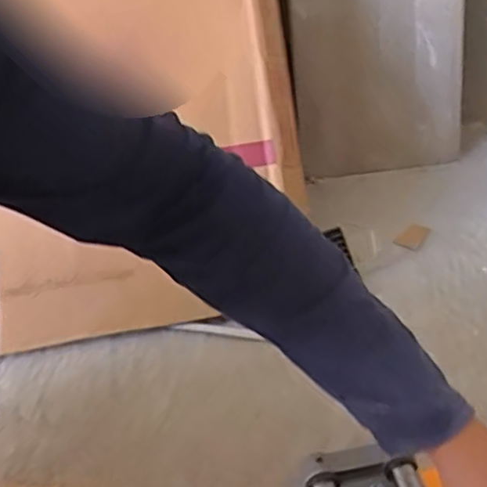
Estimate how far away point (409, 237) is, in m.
0.959
